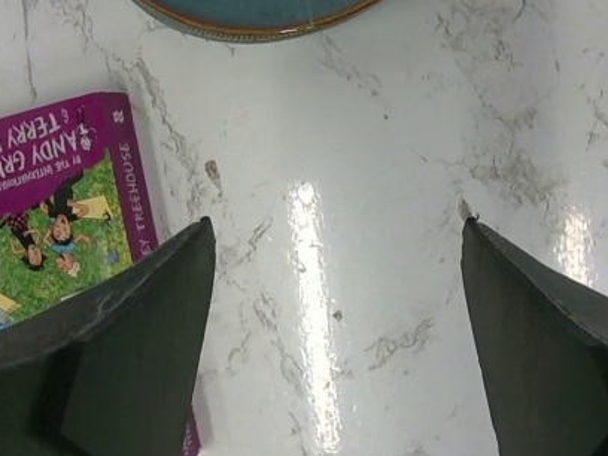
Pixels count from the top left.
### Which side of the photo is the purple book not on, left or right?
right

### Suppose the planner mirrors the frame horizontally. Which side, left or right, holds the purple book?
right

